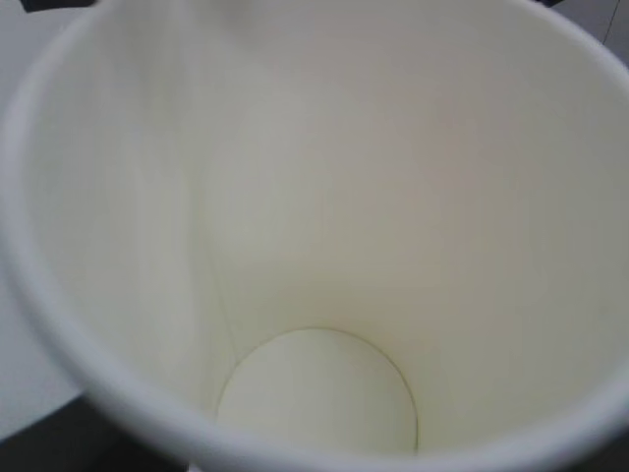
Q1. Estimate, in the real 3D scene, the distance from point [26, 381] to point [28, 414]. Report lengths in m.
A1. 0.026 m

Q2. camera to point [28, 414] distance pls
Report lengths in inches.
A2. 11.5 in

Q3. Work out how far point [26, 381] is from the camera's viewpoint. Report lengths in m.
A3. 0.309 m

